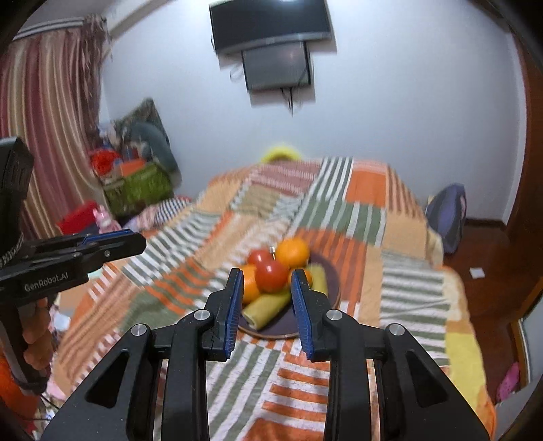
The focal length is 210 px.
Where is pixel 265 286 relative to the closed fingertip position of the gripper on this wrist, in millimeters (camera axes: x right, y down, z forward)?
(-1, 48, 152)

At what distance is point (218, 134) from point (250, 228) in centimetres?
112.5

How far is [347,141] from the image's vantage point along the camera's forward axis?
1.18 m

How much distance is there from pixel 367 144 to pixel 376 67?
52.0 cm

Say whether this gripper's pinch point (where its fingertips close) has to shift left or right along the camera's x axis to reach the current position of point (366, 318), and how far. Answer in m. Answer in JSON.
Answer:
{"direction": "right", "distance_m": 0.144}

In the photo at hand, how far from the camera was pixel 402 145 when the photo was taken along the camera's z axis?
41.85 inches

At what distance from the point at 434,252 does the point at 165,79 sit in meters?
1.86

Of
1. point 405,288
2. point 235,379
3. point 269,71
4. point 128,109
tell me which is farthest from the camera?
point 128,109

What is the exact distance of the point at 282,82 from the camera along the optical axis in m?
1.01

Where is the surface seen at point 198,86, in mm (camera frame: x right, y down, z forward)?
(-473, -974, 1192)

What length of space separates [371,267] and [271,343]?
8.51 inches

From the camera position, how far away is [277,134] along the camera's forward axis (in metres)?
1.28

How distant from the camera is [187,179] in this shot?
5.421 ft

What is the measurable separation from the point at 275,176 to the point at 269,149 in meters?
0.81

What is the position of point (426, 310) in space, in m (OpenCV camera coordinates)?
(0.243, 0.129, 0.228)

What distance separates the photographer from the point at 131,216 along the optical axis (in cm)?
140.2

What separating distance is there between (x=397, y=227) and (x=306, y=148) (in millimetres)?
992

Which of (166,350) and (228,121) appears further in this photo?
(228,121)

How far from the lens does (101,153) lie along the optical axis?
1299mm

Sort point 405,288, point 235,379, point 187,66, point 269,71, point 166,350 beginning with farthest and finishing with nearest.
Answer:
point 187,66 > point 269,71 > point 405,288 > point 235,379 > point 166,350

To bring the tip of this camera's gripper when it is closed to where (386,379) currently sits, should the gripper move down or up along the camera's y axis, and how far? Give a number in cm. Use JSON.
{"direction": "down", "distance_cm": 1.8}

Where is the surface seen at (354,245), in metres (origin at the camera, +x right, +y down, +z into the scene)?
(0.190, 0.045, 0.419)

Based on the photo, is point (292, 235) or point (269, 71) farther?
point (269, 71)

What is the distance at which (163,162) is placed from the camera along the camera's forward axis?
146.8cm

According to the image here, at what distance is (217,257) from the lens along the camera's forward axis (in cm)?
43.7

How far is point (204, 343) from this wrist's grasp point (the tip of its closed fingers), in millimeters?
69
